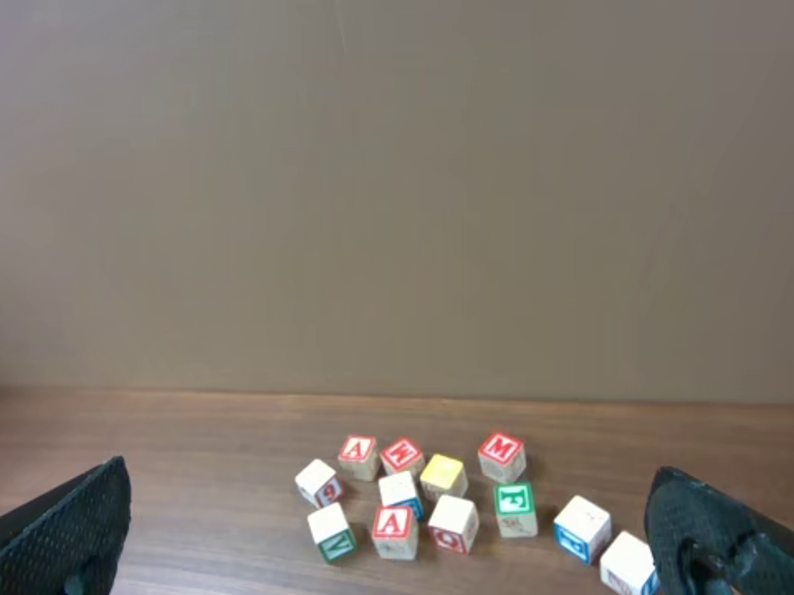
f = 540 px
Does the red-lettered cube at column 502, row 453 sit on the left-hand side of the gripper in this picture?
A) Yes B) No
B
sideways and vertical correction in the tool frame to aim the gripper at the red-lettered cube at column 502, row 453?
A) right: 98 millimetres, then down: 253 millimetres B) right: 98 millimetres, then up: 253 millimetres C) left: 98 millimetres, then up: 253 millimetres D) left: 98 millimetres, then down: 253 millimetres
A
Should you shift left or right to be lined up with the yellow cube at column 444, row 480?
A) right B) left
A
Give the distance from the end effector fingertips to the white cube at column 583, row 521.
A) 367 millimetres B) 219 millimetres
A
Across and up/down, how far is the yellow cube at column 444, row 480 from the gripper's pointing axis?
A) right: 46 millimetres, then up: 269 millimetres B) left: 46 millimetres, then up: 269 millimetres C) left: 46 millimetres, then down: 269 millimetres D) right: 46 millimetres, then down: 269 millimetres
D
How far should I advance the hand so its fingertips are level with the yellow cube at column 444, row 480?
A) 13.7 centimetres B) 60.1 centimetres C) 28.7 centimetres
C
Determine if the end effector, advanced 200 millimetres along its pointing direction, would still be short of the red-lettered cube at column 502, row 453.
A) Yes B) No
A
